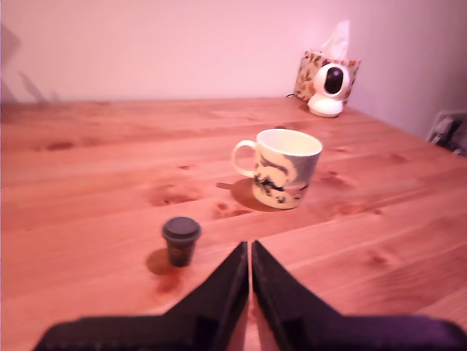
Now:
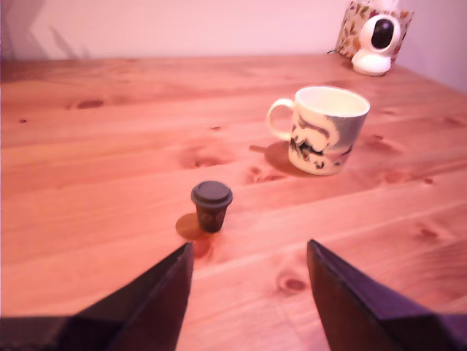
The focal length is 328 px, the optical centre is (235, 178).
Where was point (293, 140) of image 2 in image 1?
[256, 177]
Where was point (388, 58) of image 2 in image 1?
[340, 101]
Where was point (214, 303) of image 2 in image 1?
hidden
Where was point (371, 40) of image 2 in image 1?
[324, 86]
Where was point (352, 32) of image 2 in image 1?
[307, 78]
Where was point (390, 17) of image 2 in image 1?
[339, 66]
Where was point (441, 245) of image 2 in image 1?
[389, 270]
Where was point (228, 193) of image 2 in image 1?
[197, 228]
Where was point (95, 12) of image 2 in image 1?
[66, 58]
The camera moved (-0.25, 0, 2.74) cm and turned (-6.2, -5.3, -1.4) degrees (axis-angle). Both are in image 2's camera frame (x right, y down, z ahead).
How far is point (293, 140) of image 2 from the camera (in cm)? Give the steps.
In image 1: (256, 177)
Lens distortion: small
Corrected for the turn = (256, 177) rotated by (6.2, 5.3, 1.4) degrees = (287, 142)
Parallax in x = 287 − 293 = -6 px, too small to triangulate
Depth by eye ≈ 39.4 cm
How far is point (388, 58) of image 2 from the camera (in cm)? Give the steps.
In image 1: (340, 101)
Lens distortion: small
Corrected for the turn = (340, 101) rotated by (6.2, 5.3, 1.4) degrees = (381, 62)
Parallax in x = 381 − 388 = -7 px, too small to triangulate
Depth by eye ≈ 72.8 cm
